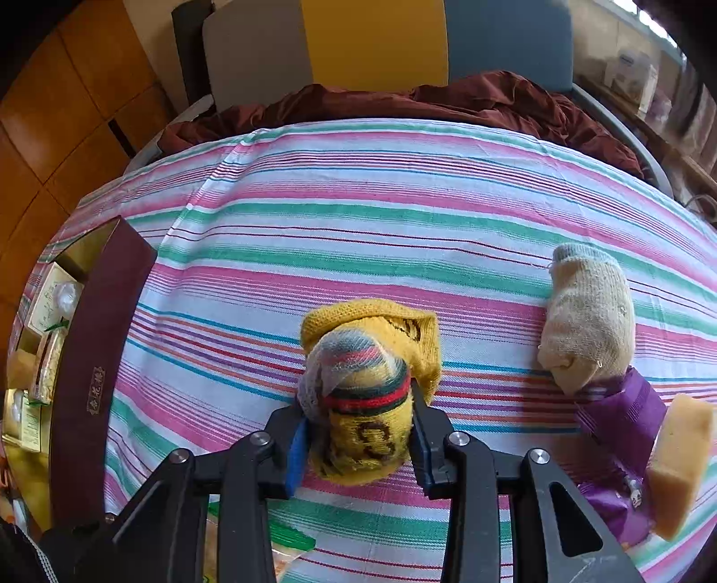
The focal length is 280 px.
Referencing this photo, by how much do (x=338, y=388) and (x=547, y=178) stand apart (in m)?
0.250

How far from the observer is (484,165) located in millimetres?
194

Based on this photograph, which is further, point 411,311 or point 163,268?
point 163,268

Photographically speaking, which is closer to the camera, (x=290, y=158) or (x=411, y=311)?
(x=411, y=311)

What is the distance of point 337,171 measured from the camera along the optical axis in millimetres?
206

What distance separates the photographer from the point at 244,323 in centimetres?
15.2

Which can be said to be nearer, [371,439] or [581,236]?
[371,439]

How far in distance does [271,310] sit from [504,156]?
23.9 centimetres

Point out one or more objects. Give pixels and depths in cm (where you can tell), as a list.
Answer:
- open maroon gift box (98, 358)
- purple foil wrapper (628, 417)
- crumpled maroon blanket (447, 102): 31.1 cm
- rolled yellow knitted sock (363, 395): 8.1 cm
- cream knitted sock roll (586, 318): 9.2 cm
- tan sponge-like block (680, 462)

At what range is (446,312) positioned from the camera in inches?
5.52

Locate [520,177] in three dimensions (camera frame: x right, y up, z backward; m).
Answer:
(0.141, 0.117, -0.184)

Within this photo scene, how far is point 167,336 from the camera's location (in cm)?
15.6

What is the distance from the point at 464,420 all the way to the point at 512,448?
1.16 inches

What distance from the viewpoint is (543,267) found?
0.145 metres

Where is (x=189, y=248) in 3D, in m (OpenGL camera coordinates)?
(-0.143, 0.056, -0.201)

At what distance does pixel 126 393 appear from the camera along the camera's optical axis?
0.145 meters

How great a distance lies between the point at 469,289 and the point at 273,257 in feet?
0.403

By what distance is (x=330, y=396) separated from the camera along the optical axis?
0.085 metres
